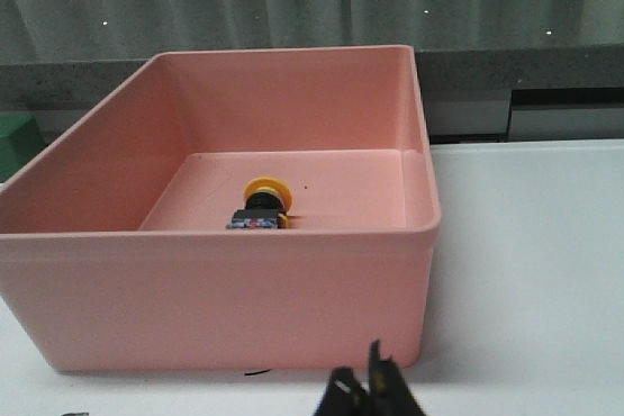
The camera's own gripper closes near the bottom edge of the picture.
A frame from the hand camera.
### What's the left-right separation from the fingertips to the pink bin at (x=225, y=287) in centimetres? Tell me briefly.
Something like 7.1 cm to the left.

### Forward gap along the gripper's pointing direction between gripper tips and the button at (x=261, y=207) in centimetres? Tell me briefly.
Estimated 31.0 cm.

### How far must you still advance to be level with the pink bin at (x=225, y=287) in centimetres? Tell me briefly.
Roughly 16.1 cm.

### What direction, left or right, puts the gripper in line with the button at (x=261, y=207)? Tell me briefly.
The button at (x=261, y=207)? left.

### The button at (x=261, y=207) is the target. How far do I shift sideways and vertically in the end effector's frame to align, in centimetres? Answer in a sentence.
You'd move 7.8 cm to the left and 4.2 cm down.

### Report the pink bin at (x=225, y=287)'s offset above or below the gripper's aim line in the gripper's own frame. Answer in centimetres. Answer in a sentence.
Shift 4.3 cm down.

